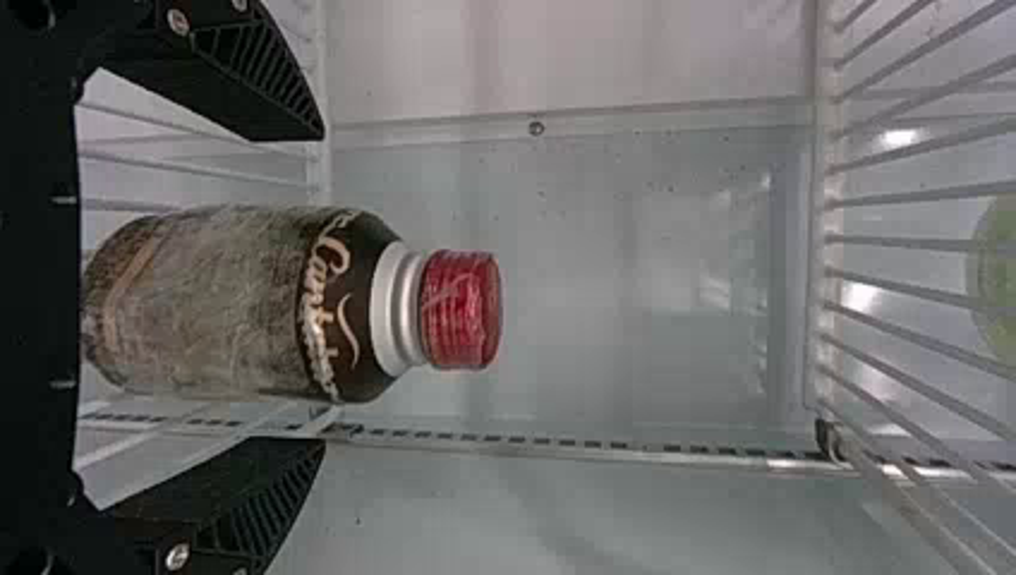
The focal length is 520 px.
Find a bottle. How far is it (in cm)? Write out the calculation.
Location: (252, 303)
Edges: (289, 395), (293, 208)
Apparent size = sqrt((293 - 289)^2 + (395 - 208)^2) = 187 px
Physical size ≈ 5.8 cm
Distance from the camera = focal length * physical size / apparent size = 520 * 5.8 / 187 = 16.1 cm
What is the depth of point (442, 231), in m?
0.32
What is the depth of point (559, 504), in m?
0.23
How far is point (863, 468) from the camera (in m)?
0.23
